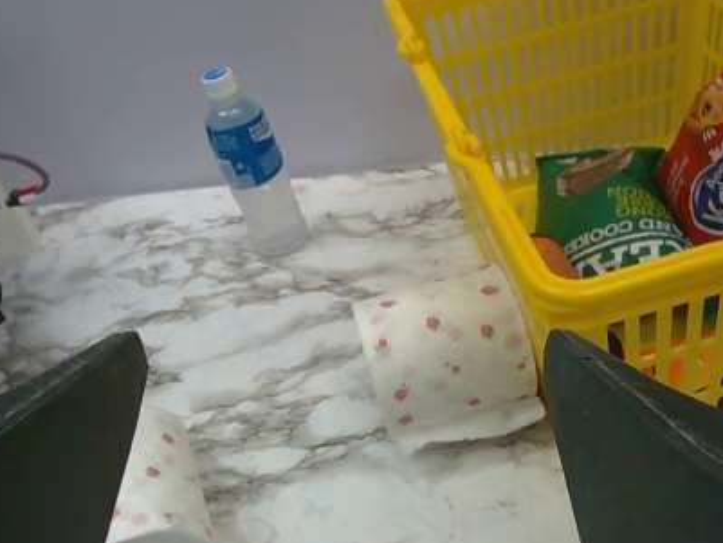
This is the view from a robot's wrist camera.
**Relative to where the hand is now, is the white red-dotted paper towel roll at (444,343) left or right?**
Confirmed: right.

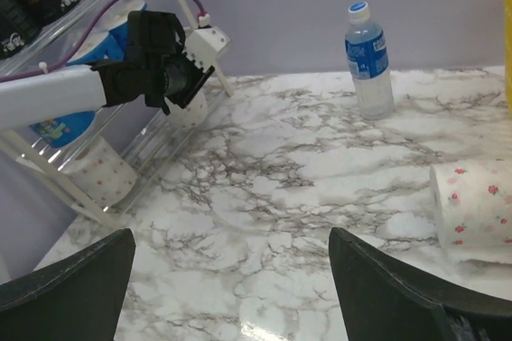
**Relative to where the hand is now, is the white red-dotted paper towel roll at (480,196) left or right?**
Confirmed: right.

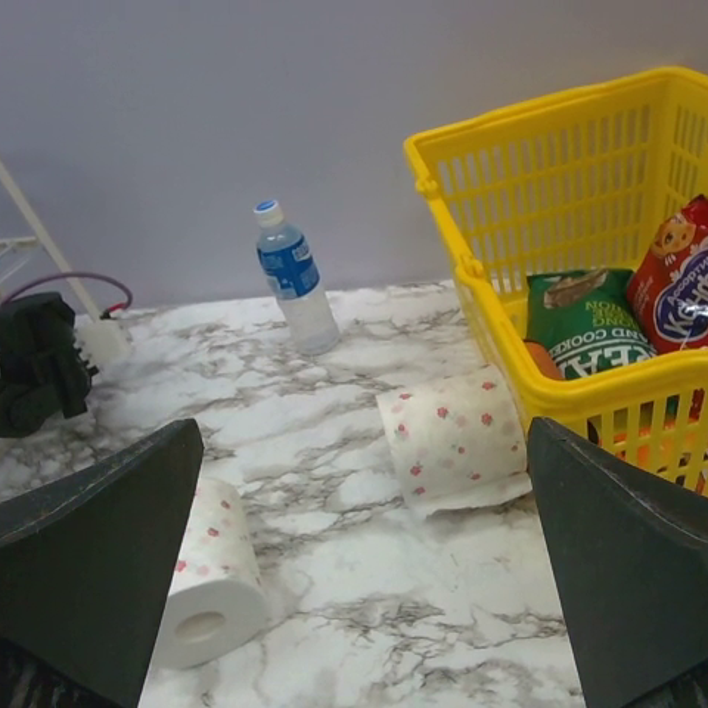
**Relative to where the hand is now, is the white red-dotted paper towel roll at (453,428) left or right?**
Confirmed: right.

